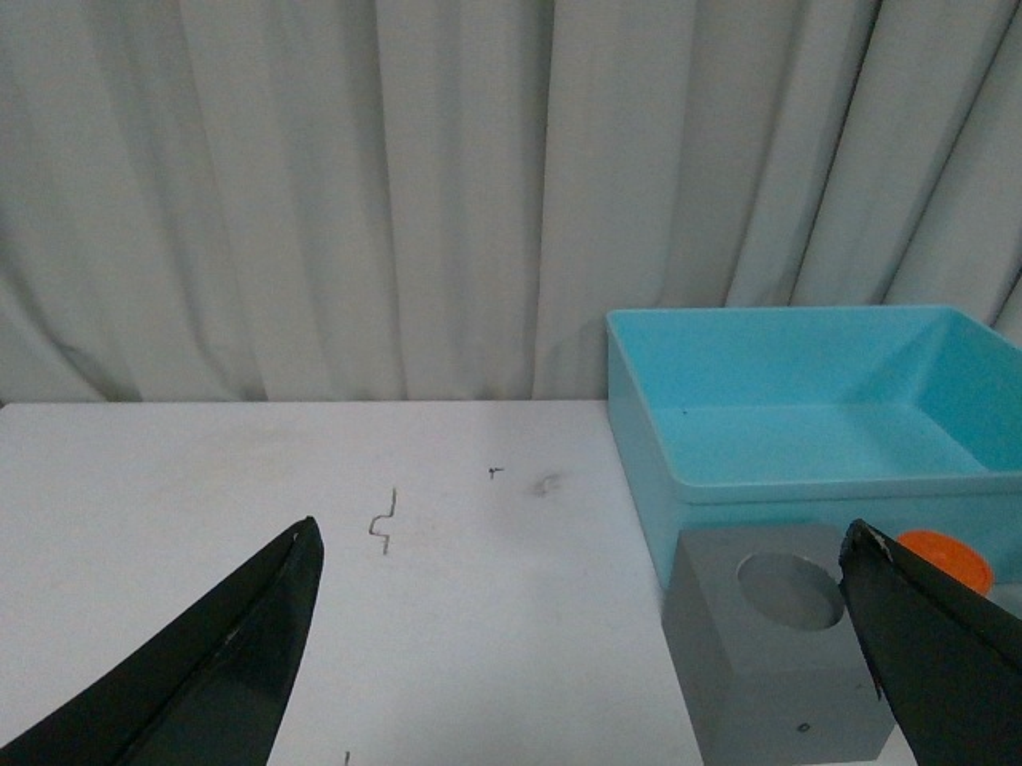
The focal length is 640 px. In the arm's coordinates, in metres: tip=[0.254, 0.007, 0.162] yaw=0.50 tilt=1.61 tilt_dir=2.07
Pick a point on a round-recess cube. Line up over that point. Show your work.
Round-recess cube: at (784, 664)
Spot straight below the gripper: below the picture
Gap right in the picture ≈ 0.116 m
Gap up in the picture ≈ 0.112 m
Picture right, in the arm's axes = (cos(yaw), sin(yaw)) = (cos(0.50), sin(0.50)) = (0.878, 0.479)
Picture up, in the arm's axes = (-sin(yaw), cos(yaw)) = (-0.479, 0.878)
Move = gap right × picture right + gap up × picture up = 0.116 × (0.878, 0.479) + 0.112 × (-0.479, 0.878) = (0.048, 0.154) m
Goal = tip + move = (0.254, 0.007) + (0.048, 0.154) = (0.302, 0.161) m
Distance to move = √(0.048² + 0.154²) = 0.161 m
Lined up before moving (within 0.02 m)? 0.161 ≥ 0.02, so no
